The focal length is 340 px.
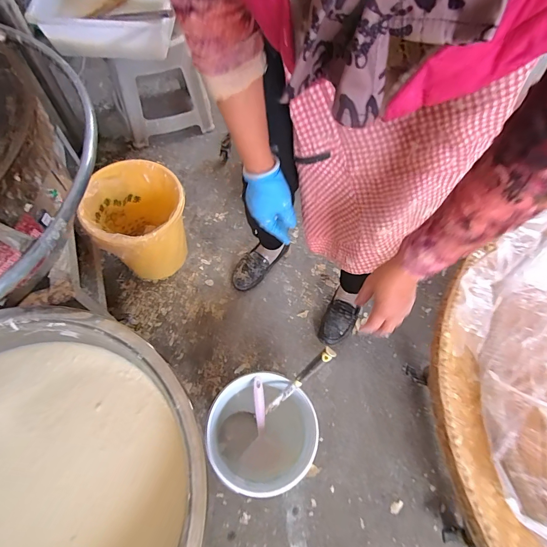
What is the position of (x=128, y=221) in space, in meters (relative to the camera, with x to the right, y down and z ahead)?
(-0.423, -0.152, 0.993)

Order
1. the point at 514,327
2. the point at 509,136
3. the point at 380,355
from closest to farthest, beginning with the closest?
the point at 509,136 → the point at 514,327 → the point at 380,355

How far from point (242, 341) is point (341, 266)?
37.2 cm

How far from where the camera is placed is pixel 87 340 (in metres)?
0.59

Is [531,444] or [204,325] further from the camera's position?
[204,325]

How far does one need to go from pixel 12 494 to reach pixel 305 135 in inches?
28.16

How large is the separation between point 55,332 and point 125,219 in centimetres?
48.3

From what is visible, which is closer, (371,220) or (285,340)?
(371,220)

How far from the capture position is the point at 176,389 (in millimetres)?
511

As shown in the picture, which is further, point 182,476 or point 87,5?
point 87,5

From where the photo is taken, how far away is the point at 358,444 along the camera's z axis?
84.8cm

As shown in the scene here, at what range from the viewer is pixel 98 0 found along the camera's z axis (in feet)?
3.50

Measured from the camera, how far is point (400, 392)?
91.3 centimetres

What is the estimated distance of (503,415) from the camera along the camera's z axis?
0.50 metres

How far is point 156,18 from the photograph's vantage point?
33.93 inches

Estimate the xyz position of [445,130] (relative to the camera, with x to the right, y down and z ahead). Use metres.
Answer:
(0.249, -0.207, 0.491)

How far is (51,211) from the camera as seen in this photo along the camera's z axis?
1.981ft

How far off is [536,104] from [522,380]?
0.41 metres

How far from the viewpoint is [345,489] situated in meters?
0.80

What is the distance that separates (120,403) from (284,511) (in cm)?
47.6

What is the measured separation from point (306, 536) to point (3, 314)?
755mm

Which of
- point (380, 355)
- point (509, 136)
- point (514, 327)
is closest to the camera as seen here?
point (509, 136)

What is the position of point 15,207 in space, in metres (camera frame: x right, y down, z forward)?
(-0.365, -0.094, 0.481)
